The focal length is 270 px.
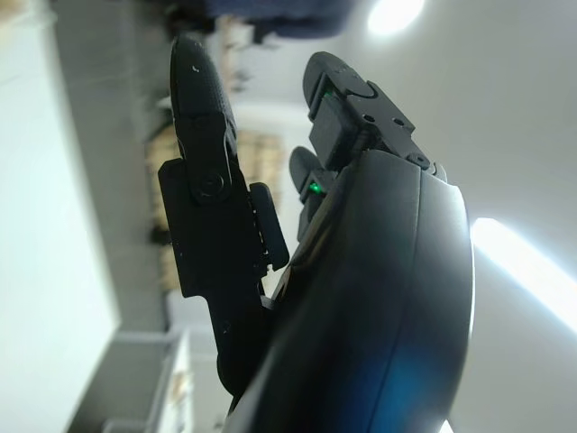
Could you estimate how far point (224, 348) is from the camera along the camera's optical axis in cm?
7.0

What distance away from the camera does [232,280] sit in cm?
7.4

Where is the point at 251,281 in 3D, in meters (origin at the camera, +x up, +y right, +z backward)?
(-0.019, -0.008, -0.074)

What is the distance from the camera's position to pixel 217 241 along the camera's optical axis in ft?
0.246

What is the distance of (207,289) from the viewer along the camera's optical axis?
0.239ft

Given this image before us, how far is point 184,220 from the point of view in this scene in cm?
7.5

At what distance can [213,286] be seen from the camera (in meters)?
0.073

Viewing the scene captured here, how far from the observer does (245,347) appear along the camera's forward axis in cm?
7.1

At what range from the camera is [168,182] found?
7.7cm

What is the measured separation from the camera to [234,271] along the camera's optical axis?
74 millimetres
